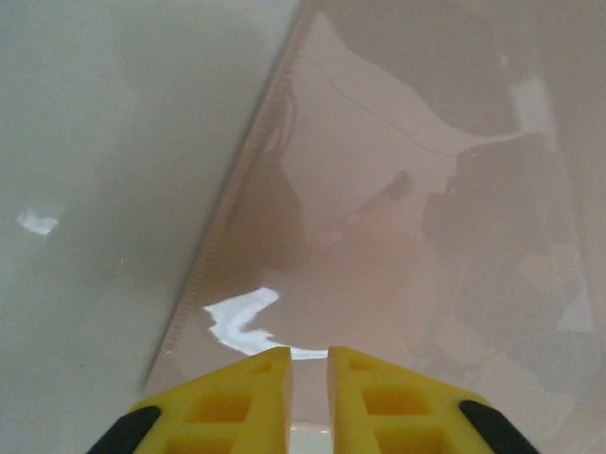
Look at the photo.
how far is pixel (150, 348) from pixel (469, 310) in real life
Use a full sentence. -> Pixel (469, 310) and pixel (150, 348) are 110 mm apart.
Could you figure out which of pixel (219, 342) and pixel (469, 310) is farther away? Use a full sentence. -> Of pixel (219, 342) and pixel (469, 310), the one sitting further away is pixel (469, 310).
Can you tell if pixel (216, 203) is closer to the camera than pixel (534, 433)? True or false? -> true
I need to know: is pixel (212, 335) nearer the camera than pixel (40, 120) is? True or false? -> false
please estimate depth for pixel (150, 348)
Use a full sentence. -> Pixel (150, 348) sits 109 mm from the camera.
